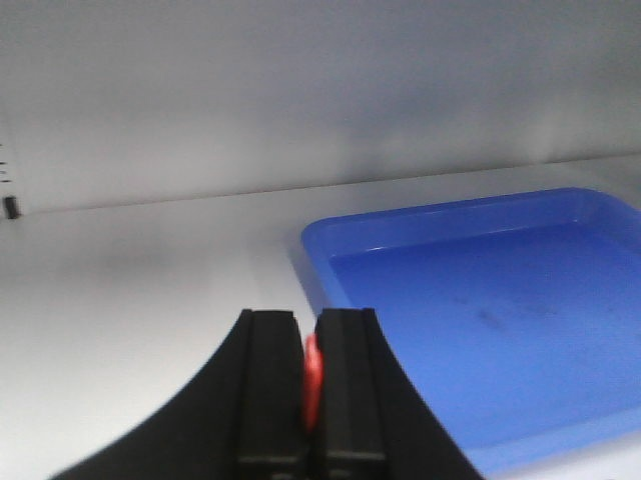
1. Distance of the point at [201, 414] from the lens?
It's roughly 0.076 meters from the lens.
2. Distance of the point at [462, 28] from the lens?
It's roughly 0.558 meters from the lens.
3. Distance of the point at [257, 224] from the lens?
It's roughly 0.512 meters from the lens.
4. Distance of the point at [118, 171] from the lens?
It's roughly 0.536 meters from the lens.
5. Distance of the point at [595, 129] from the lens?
It's roughly 0.668 meters from the lens.
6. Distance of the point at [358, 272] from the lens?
It's roughly 0.428 meters from the lens.
